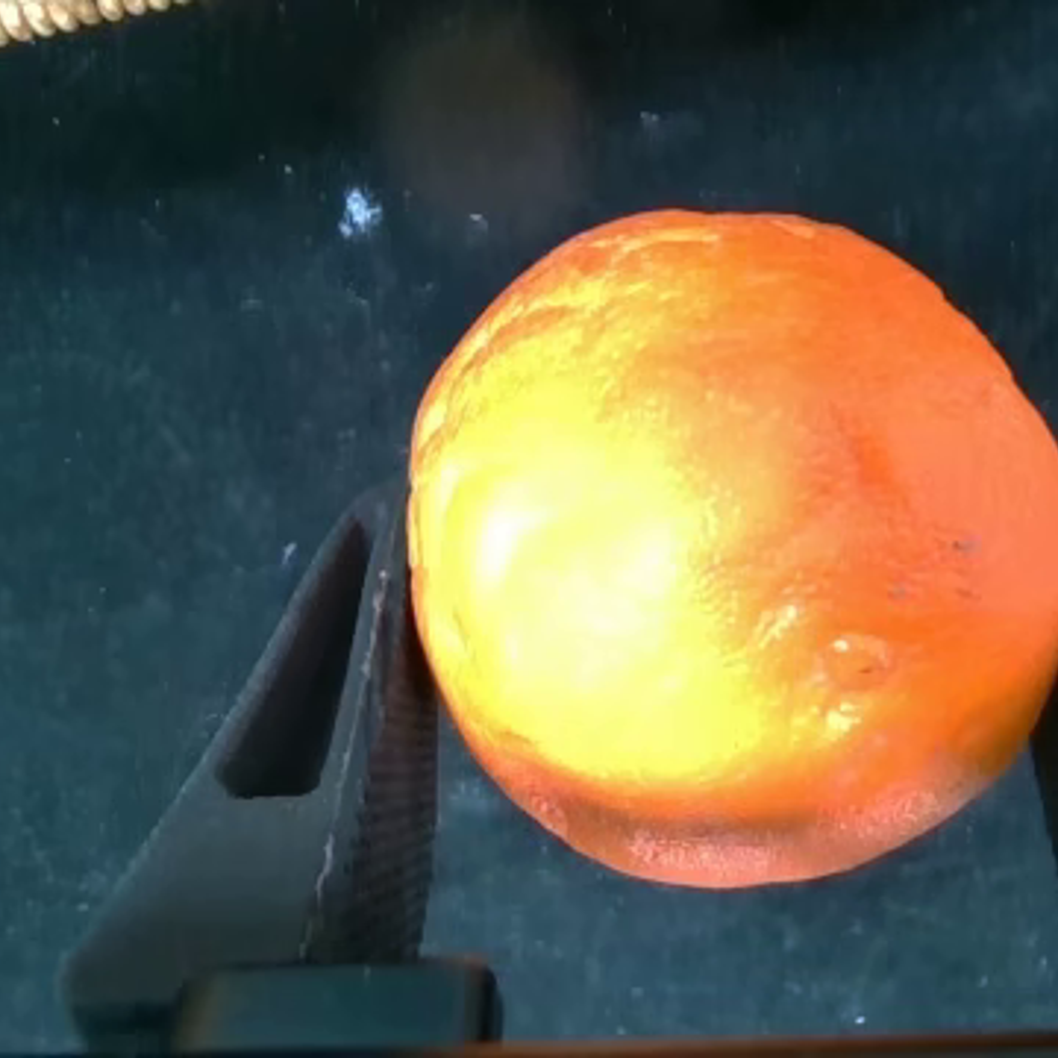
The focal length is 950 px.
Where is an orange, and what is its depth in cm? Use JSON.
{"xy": [747, 545], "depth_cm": 7.6}
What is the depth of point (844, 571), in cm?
7.7
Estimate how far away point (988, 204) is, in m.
0.134
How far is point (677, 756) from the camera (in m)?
0.080
